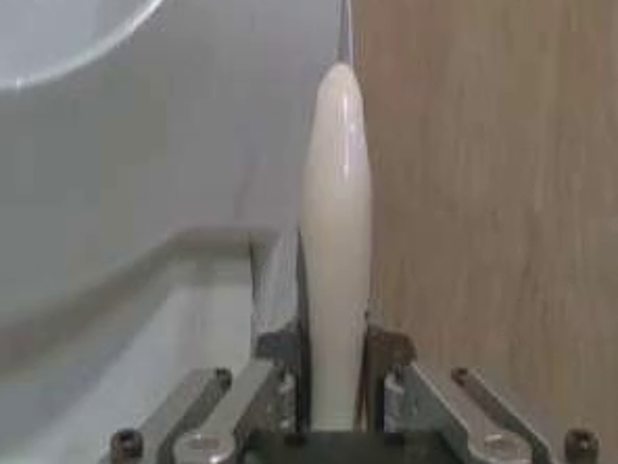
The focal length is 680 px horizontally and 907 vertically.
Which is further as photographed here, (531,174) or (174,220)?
(531,174)

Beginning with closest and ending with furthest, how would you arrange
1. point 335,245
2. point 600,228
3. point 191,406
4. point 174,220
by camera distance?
point 191,406 → point 335,245 → point 174,220 → point 600,228

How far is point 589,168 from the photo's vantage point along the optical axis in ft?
1.779

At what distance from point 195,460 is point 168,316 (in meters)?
0.192

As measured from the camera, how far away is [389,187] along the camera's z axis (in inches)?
25.94

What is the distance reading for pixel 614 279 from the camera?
53.1 centimetres

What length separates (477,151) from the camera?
0.603 m

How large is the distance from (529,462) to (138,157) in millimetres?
187

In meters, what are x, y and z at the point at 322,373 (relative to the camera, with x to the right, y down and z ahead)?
(0.003, 0.026, 0.175)

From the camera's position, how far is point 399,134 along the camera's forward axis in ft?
2.138

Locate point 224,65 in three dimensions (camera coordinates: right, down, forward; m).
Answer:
(-0.037, -0.054, 0.285)

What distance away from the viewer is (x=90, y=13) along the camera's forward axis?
320 mm

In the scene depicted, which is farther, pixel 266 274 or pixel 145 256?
pixel 266 274

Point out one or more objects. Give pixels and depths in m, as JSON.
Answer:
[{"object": "thin white toilet brush handle", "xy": [335, 237], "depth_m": 0.177}]

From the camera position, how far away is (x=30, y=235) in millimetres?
243

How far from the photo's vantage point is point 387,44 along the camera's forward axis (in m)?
0.662

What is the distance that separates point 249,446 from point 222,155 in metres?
0.176

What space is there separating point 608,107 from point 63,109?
443 mm
